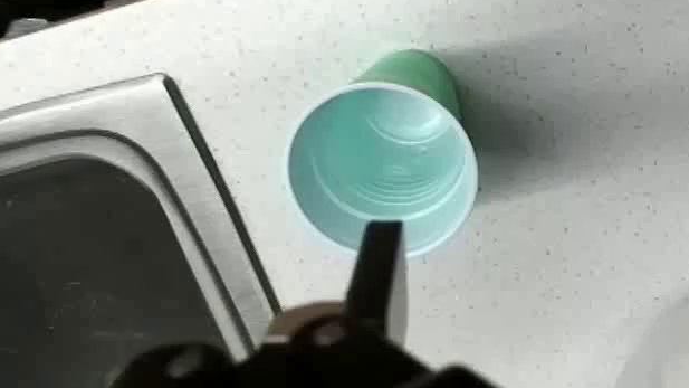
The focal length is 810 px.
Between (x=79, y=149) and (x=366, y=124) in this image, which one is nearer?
(x=366, y=124)

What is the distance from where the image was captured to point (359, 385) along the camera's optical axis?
10.3 cm

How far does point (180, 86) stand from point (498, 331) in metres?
0.261

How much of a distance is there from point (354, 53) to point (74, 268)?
0.258m

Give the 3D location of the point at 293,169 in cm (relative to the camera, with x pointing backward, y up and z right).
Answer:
(-39.9, 1.2, -2.4)

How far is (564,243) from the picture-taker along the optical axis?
513 mm

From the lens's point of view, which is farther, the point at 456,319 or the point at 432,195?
the point at 456,319

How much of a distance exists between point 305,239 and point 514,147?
0.152m

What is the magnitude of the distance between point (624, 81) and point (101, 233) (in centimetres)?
35.9

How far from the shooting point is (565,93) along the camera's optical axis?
1.544 ft

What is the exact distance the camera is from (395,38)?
1.568 feet

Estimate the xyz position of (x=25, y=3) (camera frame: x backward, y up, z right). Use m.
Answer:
(-0.895, 0.197, -0.324)

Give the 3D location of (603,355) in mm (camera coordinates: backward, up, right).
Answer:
(-543, -110, 177)

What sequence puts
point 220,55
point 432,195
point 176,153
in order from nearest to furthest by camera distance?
point 432,195
point 220,55
point 176,153

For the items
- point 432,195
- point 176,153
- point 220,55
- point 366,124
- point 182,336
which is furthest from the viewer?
point 182,336

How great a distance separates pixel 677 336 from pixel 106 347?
401 mm

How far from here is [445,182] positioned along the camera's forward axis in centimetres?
42.7

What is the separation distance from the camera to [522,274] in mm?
528

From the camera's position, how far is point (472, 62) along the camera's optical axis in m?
0.474

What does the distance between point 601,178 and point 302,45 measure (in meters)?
0.200

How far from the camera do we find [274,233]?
0.551m

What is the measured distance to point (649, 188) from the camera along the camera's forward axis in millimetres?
486
